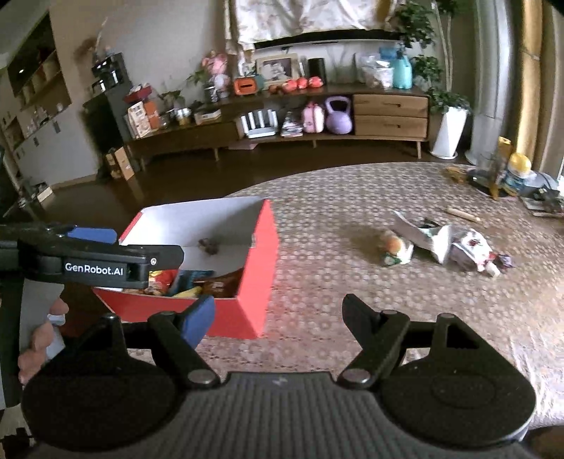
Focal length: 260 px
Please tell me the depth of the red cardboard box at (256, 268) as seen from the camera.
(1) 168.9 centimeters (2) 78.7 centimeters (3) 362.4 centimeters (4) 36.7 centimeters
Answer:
4
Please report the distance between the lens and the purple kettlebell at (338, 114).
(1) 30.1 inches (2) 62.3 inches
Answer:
2
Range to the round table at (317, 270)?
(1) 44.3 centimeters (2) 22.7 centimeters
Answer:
1
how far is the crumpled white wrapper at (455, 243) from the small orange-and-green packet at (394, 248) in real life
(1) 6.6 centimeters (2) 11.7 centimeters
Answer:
2
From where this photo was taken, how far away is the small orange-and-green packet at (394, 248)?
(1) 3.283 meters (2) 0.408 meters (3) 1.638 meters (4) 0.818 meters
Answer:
2
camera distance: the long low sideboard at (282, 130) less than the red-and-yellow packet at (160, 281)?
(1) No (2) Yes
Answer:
1
